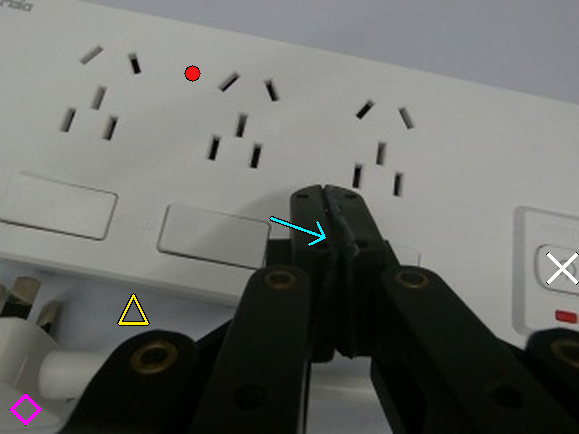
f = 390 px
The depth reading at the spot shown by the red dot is 12.5cm.
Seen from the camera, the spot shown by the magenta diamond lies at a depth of 9.8cm.
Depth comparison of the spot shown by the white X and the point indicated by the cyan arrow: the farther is the spot shown by the white X.
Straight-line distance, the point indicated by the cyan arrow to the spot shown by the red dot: 7.6cm.
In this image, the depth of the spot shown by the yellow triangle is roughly 12.7cm.
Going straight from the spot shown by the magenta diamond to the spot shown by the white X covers 15.0cm.
